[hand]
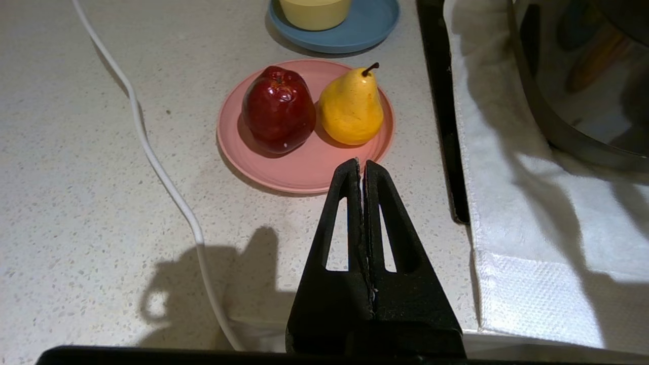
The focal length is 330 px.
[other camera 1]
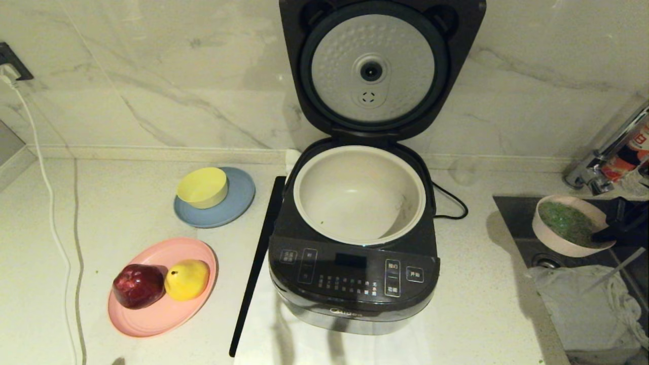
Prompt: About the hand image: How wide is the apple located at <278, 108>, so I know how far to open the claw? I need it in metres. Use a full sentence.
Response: The apple located at <278, 108> is roughly 0.077 m across.

